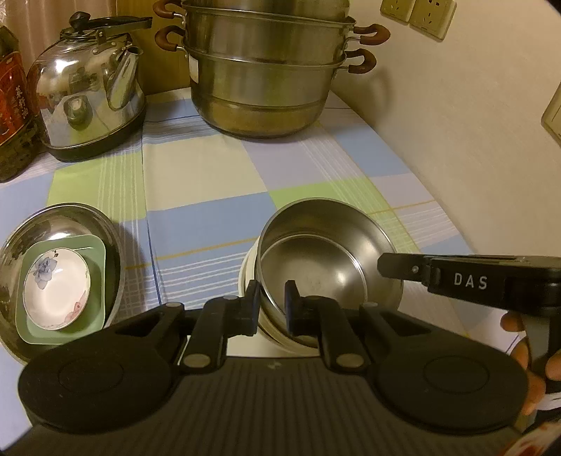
Query: How far off is the green square plate from whoever took this picture?
Result: 25.9 centimeters
Query: At which pixel can you see a wall, and how far away, in cm?
Result: (455, 140), 35.1 centimeters
Query: distance camera the surface at (106, 171)
Result: 34.8 centimeters
Query: Give the depth of the surface at (459, 289) relative to the camera.
Result: 10.2 centimeters
Query: Where in the image do you see a wide steel dish, and how far from the camera (in cm)?
Result: (63, 218), 25.3 centimeters
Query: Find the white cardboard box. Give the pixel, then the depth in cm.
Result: I can't find the white cardboard box in this picture.
